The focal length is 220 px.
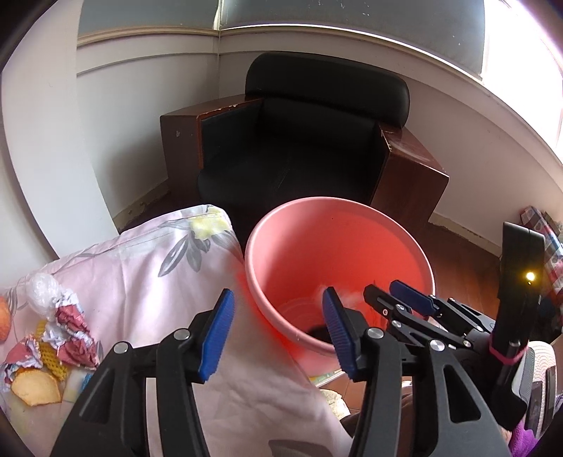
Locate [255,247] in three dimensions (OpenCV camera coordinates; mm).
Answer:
(-26, 10, 231)

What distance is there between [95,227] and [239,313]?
757mm

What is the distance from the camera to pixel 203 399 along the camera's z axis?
0.455 ft

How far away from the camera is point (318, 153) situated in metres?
0.87

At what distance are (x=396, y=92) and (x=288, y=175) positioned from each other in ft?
2.19

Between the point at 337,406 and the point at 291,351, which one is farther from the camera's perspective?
the point at 337,406

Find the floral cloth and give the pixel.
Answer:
(148, 274)

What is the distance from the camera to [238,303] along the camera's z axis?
0.658ft

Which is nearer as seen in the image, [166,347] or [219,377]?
[166,347]

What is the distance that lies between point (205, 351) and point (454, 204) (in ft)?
5.02

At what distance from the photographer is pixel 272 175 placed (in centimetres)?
67.3

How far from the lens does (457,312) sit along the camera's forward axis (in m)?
0.13

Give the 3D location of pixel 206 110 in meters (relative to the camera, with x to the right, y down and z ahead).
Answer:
(-0.249, -0.434, 0.611)

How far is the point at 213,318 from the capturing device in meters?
0.09

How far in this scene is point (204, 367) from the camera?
0.06m

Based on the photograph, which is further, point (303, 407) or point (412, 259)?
point (412, 259)

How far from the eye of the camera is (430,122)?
32.30 inches

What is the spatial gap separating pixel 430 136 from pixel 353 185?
708 millimetres
